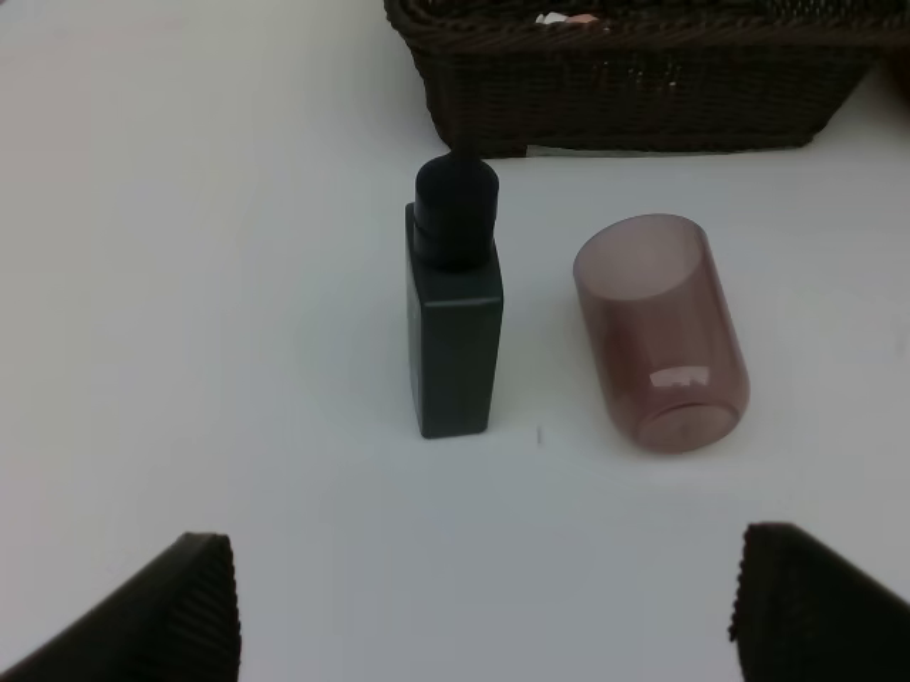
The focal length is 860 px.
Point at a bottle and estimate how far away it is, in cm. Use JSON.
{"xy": [452, 263], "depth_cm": 32.3}
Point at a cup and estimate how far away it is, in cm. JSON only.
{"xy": [671, 368], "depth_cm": 38.1}
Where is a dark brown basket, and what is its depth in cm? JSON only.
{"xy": [671, 74], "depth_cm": 47.6}
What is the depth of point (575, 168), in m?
0.537
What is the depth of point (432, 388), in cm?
37.5
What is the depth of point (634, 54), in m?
0.461
